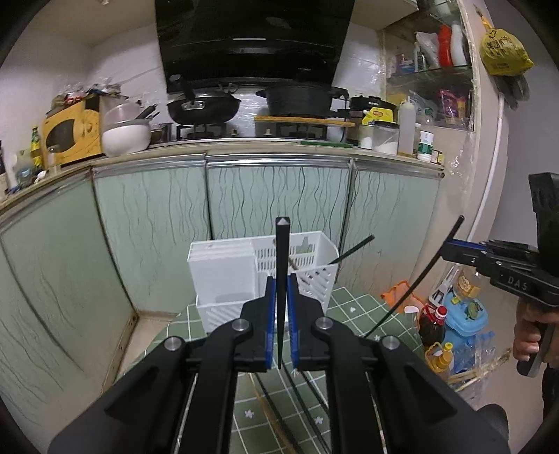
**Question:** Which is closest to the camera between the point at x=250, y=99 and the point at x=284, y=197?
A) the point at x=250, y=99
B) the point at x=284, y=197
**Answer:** B

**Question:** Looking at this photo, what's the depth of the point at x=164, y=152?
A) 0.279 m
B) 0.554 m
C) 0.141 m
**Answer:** B

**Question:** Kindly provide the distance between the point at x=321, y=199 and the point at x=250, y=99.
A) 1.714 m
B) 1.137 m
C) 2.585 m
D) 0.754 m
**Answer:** D

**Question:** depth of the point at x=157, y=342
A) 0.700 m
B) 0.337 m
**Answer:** B

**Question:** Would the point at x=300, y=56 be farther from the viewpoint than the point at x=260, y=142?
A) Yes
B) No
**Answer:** A

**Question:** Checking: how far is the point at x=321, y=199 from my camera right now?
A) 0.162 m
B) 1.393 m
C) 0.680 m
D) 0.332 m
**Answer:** C

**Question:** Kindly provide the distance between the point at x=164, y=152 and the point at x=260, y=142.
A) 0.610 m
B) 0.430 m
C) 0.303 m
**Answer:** C

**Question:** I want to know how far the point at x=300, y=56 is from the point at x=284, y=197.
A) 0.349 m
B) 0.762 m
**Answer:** B

